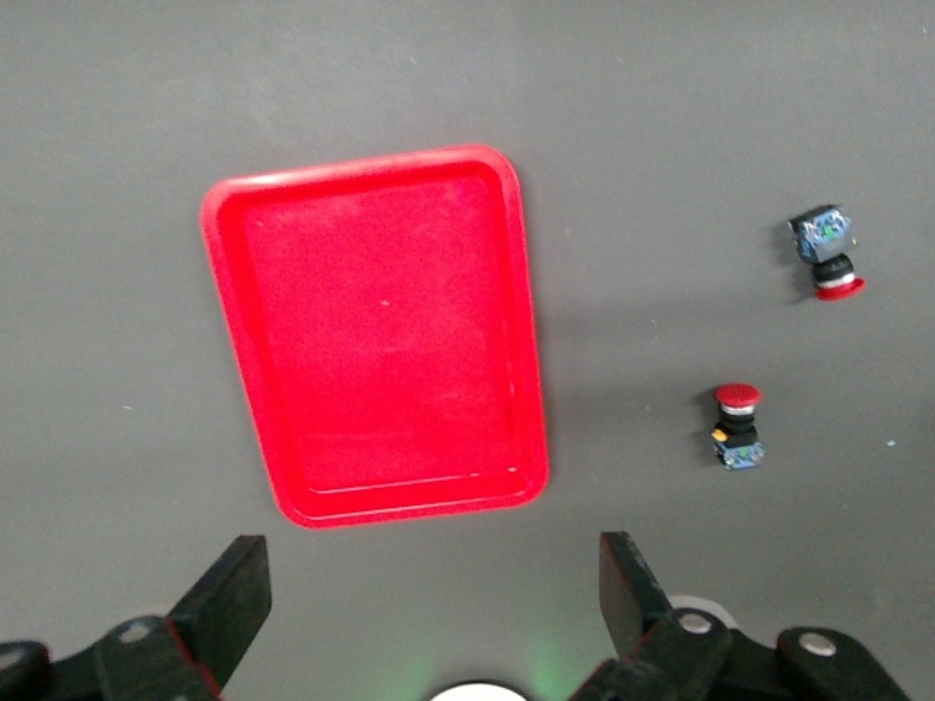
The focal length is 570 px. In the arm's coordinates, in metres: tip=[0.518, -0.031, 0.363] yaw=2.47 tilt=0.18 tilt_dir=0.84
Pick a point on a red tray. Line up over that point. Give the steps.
Red tray: at (371, 276)
Going straight down, the gripper lands at: (464, 317)
Error right in the image ≈ -0.082 m
Error up in the image ≈ 0.039 m
Image right, in the arm's axes = (cos(yaw), sin(yaw)) = (cos(2.47), sin(2.47)) = (-0.783, 0.622)
Image up, in the arm's axes = (-sin(yaw), cos(yaw)) = (-0.622, -0.783)
Move = error right × image right + error up × image up = -0.082 × (-0.783, 0.622) + 0.039 × (-0.622, -0.783) = (0.040, -0.082) m
Goal = tip + move = (0.518, -0.031) + (0.040, -0.082) = (0.558, -0.113) m
Distance to move = √(0.040² + (-0.082)²) = 0.091 m
Lined up before moving (within 0.02 m)? 0.091 ≥ 0.02, so no
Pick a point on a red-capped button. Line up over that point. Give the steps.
Red-capped button: at (732, 395)
Going straight down, the gripper lands at: (464, 317)
Error right in the image ≈ 0.248 m
Error up in the image ≈ -0.075 m
Image right, in the arm's axes = (cos(yaw), sin(yaw)) = (cos(2.47), sin(2.47)) = (-0.783, 0.622)
Image up, in the arm's axes = (-sin(yaw), cos(yaw)) = (-0.622, -0.783)
Move = error right × image right + error up × image up = 0.248 × (-0.783, 0.622) + (-0.075) × (-0.622, -0.783) = (-0.148, 0.213) m
Goal = tip + move = (0.518, -0.031) + (-0.148, 0.213) = (0.370, 0.182) m
Distance to move = √((-0.148)² + 0.213²) = 0.259 m
Lined up before moving (within 0.02 m)? 0.259 ≥ 0.02, so no
